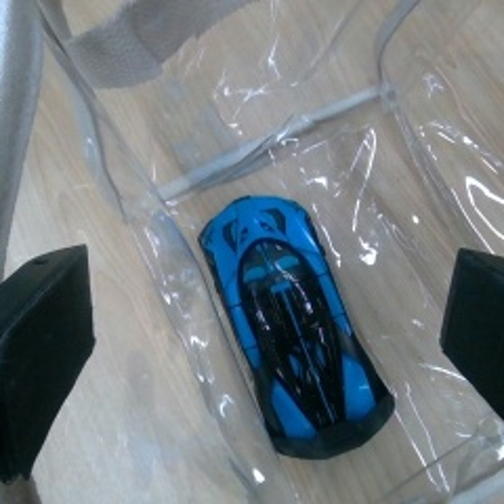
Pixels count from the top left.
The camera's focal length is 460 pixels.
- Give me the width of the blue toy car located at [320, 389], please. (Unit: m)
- About 0.062m across.
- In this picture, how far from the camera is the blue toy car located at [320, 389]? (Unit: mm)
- I'd estimate 241mm.
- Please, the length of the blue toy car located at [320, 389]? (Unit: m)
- close to 0.150m
